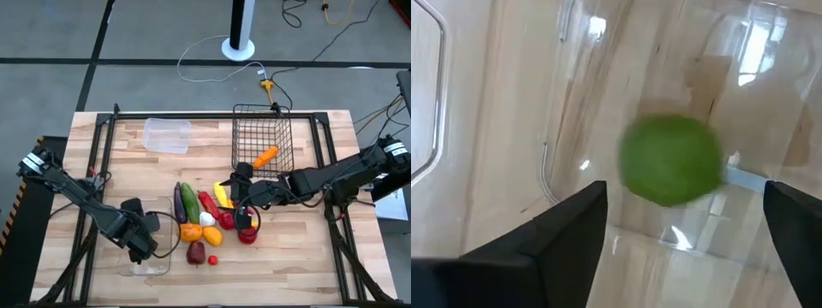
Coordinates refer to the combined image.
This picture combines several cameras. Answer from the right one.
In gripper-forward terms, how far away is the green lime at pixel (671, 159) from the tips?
3 centimetres
